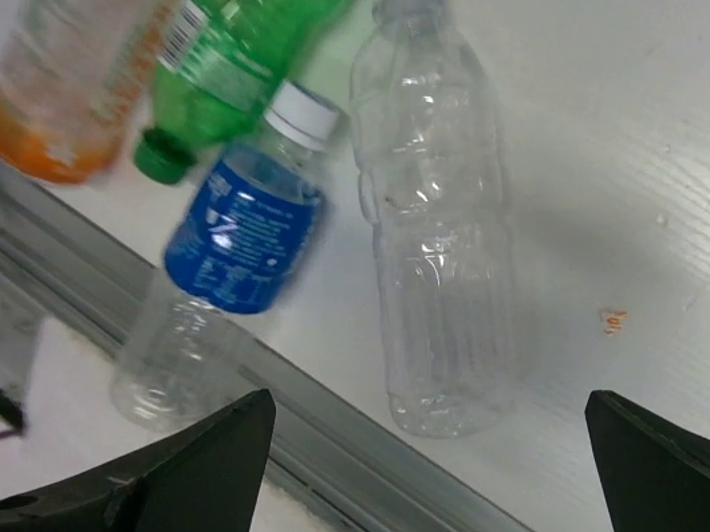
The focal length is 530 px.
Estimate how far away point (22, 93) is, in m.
0.287
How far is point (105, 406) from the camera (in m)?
0.390
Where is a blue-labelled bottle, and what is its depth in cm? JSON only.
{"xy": [236, 248], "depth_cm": 25.3}
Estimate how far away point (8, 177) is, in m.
0.395
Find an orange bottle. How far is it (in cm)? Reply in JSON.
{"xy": [78, 58], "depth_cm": 28.1}
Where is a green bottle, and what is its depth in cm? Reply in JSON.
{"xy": [233, 44], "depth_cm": 24.3}
